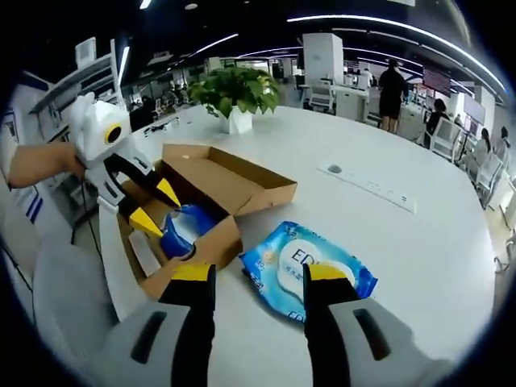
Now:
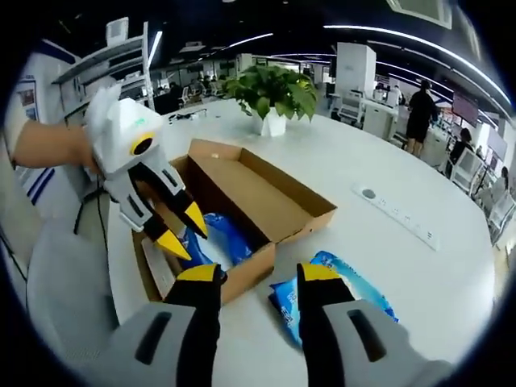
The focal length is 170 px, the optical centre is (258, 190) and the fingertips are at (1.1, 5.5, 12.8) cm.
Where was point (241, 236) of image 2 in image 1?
[208, 217]
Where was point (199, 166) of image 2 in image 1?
[172, 167]
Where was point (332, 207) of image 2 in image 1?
[290, 182]
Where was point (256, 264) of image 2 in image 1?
[222, 236]
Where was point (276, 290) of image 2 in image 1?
[243, 259]
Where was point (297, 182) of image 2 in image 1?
[260, 167]
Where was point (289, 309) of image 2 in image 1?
[258, 275]
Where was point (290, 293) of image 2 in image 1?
[257, 261]
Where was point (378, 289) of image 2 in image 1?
[346, 249]
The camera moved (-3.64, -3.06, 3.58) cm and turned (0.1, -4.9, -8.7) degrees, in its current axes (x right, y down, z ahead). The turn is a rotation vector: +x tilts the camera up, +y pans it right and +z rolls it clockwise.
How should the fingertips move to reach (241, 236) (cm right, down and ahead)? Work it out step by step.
In image 1: (208, 217)
Lens distortion: small
Without the rotation = (208, 217) rotated by (-0.1, 4.9, 8.7) degrees = (220, 210)
Shift in y = 210 - 236 = -26 px
Pixels from centre = 210 - 190 = 20 px
Depth = (focal length × move down - pixels from centre × move ahead) / shift = (170 × (-3.06) - 20 × 3.58) / (-26) = (-520.2 - 71.6) / (-26) = -591.8 / (-26) = 22.8 cm
Right of the camera ≈ -2.4 cm
Down from the camera ≈ 6.3 cm
Offset = (right, down, depth) - fingertips = (-2.4, 6.3, 22.8) - (1.1, 5.5, 12.8) = (-3.5, 0.8, 10.0) cm
Between the fingers? no
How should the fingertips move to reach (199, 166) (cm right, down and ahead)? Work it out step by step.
In image 1: (172, 167)
Lens distortion: small
Without the rotation = (172, 167) rotated by (-0.1, 4.9, 8.7) degrees = (194, 157)
Shift in y = 157 - 166 = -9 px, too small to triangulate
Estimated depth ≈ 31.8 cm
Right of the camera ≈ -11.5 cm
Down from the camera ≈ -4.8 cm
Offset = (right, down, depth) - fingertips = (-11.5, -4.8, 31.8) - (1.1, 5.5, 12.8) = (-12.6, -10.3, 19.0) cm
Between the fingers? no
